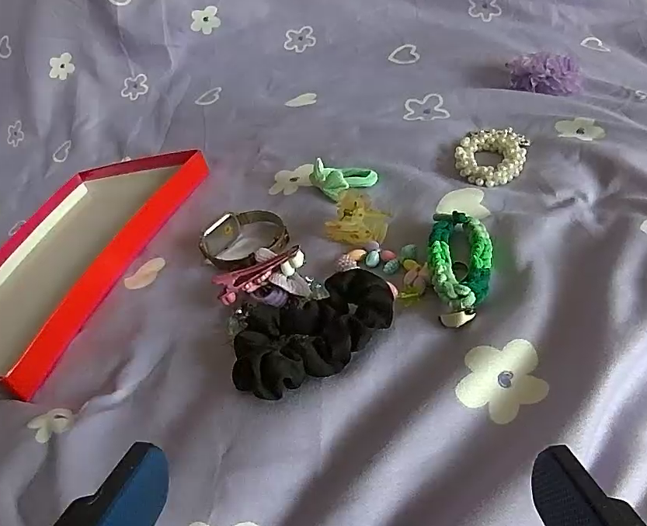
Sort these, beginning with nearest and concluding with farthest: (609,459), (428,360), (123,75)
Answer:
1. (609,459)
2. (428,360)
3. (123,75)

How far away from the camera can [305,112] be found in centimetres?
48.1

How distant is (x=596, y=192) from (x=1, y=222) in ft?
2.223

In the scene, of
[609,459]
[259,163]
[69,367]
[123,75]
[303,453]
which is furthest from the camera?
[123,75]

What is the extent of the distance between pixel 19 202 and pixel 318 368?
1.871ft

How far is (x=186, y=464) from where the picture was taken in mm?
200

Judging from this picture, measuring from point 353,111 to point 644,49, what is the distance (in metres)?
0.396

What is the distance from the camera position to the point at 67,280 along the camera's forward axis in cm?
40.1

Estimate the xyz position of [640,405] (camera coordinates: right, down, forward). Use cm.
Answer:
(13.9, 5.9, 16.9)

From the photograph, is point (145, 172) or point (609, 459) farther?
point (145, 172)

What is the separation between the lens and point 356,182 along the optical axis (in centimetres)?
35.1

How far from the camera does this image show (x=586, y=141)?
0.330 metres

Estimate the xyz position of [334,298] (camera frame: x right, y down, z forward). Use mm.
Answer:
(6, 19, 252)

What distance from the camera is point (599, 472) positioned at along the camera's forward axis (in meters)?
0.154

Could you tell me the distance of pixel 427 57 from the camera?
1.703 feet

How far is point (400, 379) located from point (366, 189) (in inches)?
7.02

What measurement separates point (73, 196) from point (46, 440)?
1.293 feet

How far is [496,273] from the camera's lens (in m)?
0.255

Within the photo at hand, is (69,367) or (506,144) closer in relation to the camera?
(69,367)

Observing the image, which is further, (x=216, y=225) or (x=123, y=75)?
(x=123, y=75)

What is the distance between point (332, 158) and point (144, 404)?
253 millimetres

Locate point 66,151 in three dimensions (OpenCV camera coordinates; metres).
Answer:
(-0.371, -0.169, 0.610)

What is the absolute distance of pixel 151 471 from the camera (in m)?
0.099
